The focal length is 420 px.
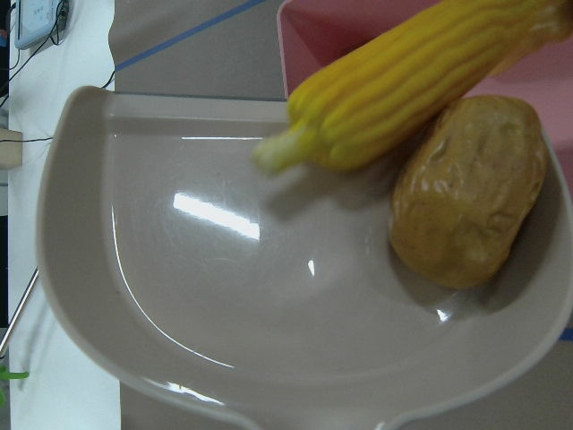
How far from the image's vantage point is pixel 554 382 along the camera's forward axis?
338mm

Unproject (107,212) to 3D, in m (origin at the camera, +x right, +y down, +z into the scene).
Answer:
(-0.094, -0.002, 0.218)

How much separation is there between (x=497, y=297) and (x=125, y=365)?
16.2cm

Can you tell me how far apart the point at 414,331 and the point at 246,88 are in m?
0.426

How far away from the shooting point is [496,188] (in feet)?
0.538

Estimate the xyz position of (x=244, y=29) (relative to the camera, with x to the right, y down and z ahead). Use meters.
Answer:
(-0.055, -0.247, 0.546)

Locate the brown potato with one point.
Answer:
[470,190]

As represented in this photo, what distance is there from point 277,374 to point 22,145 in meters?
1.048

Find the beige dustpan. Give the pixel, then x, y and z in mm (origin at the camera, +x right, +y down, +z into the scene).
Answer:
[225, 270], at (-31, 26, 208)

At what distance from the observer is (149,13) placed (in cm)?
66.7

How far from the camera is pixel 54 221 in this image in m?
0.194

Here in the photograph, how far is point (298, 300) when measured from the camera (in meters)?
0.205

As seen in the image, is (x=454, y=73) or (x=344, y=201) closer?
(x=454, y=73)

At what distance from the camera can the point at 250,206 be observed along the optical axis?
0.220 meters

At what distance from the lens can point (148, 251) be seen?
212mm

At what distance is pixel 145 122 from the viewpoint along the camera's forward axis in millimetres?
234

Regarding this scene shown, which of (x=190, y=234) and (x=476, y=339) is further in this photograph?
(x=190, y=234)

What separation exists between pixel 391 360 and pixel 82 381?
2.619 ft

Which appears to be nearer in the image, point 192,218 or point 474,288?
point 474,288
